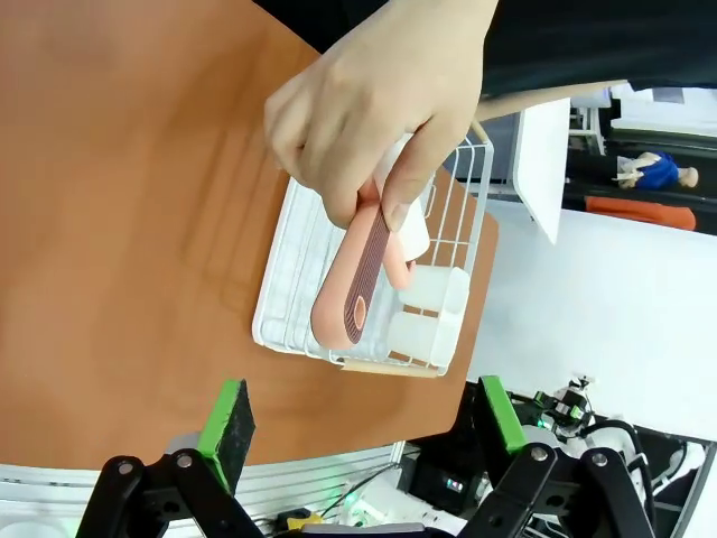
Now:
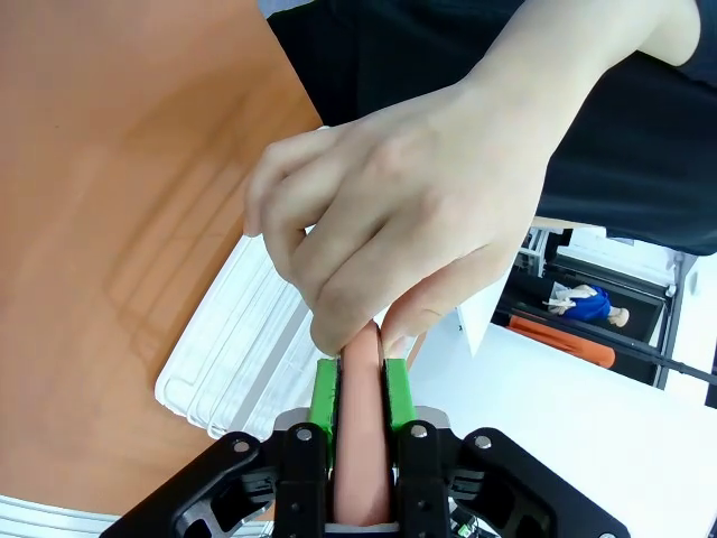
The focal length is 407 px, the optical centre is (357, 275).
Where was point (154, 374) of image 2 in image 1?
[248, 321]
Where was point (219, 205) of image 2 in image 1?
[261, 160]
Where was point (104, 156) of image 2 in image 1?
[149, 151]
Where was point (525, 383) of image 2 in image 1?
[611, 260]
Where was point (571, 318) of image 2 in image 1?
[643, 189]
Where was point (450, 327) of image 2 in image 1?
[523, 222]
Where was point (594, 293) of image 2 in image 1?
[658, 158]
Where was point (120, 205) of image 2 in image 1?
[176, 186]
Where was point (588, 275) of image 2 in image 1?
[649, 142]
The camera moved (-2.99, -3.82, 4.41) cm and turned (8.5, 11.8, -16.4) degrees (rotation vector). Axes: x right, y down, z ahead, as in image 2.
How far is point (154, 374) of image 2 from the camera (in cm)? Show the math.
Match in image 1: (248, 321)
Lens distortion: too large to triangulate
Estimated depth ≈ 40.8 cm
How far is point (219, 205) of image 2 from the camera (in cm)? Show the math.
Match in image 1: (261, 160)
Lens distortion: too large to triangulate
Estimated depth ≈ 42.9 cm
